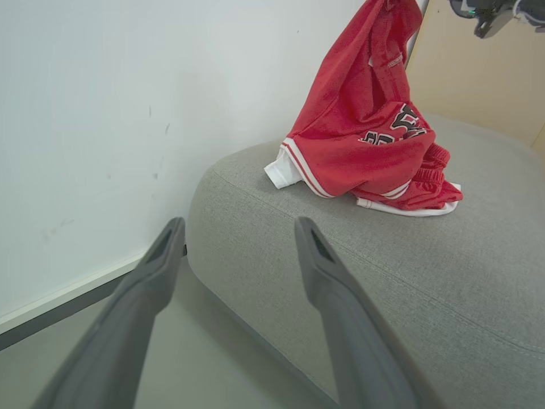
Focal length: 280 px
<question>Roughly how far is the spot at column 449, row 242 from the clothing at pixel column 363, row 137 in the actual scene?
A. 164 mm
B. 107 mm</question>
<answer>A. 164 mm</answer>
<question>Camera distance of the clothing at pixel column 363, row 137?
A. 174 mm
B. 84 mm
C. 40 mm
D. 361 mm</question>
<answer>D. 361 mm</answer>
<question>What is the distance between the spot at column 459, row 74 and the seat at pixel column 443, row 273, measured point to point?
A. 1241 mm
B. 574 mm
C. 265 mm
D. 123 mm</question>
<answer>A. 1241 mm</answer>
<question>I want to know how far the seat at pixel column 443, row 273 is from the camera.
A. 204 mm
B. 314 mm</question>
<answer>B. 314 mm</answer>
